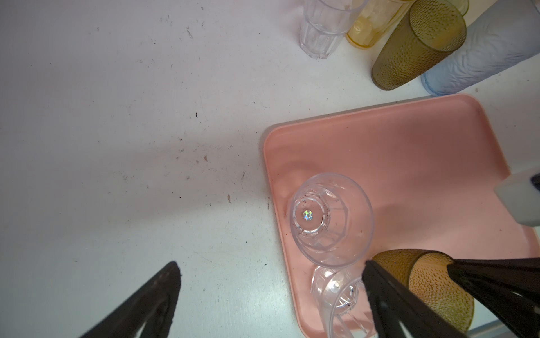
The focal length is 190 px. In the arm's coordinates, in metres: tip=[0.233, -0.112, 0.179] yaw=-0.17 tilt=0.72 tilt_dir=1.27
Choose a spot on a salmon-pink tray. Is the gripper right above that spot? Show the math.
Salmon-pink tray: at (419, 151)
Where the gripper would land: (257, 238)
Offset right in the picture ≈ 0.255 m
Offset up in the picture ≈ 0.119 m
Picture right, in the arm's axes = (cos(yaw), sin(yaw)) = (cos(-0.17), sin(-0.17)) = (0.986, -0.169)
Picture up, in the arm's axes = (-sin(yaw), cos(yaw)) = (0.169, 0.986)
Move = offset right × picture right + offset up × picture up = 0.255 × (0.986, -0.169) + 0.119 × (0.169, 0.986) = (0.272, 0.074) m
Goal = tip + move = (0.233, -0.112) + (0.272, 0.074) = (0.505, -0.038) m
Distance to move = √(0.272² + 0.074²) = 0.282 m
Lined up (within 0.02 m)? 0.282 ≥ 0.02, so no
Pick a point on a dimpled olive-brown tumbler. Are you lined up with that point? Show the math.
Dimpled olive-brown tumbler: at (430, 33)
Where the gripper would land: (257, 238)
Offset right in the picture ≈ 0.221 m
Offset up in the picture ≈ 0.246 m
Picture right, in the arm's axes = (cos(yaw), sin(yaw)) = (cos(-0.17), sin(-0.17)) = (0.986, -0.169)
Picture up, in the arm's axes = (-sin(yaw), cos(yaw)) = (0.169, 0.986)
Move = offset right × picture right + offset up × picture up = 0.221 × (0.986, -0.169) + 0.246 × (0.169, 0.986) = (0.259, 0.205) m
Goal = tip + move = (0.233, -0.112) + (0.259, 0.205) = (0.492, 0.093) m
Distance to move = √(0.259² + 0.205²) = 0.330 m
Lined up (within 0.02 m)? 0.330 ≥ 0.02, so no
